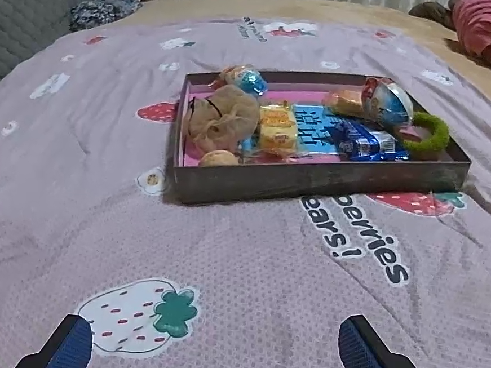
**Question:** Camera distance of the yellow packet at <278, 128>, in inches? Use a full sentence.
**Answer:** The yellow packet at <278, 128> appears at a camera distance of 13.2 in.

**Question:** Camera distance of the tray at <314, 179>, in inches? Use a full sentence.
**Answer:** The tray at <314, 179> appears at a camera distance of 11.8 in.

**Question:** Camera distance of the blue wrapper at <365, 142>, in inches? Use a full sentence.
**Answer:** The blue wrapper at <365, 142> appears at a camera distance of 12.5 in.

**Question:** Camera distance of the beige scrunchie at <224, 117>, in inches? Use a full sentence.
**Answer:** The beige scrunchie at <224, 117> appears at a camera distance of 13.4 in.

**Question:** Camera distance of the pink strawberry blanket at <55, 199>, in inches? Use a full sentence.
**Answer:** The pink strawberry blanket at <55, 199> appears at a camera distance of 11.7 in.

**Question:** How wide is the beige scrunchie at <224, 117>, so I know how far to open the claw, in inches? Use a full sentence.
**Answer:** Side to side, the width of the beige scrunchie at <224, 117> is about 2.7 in.

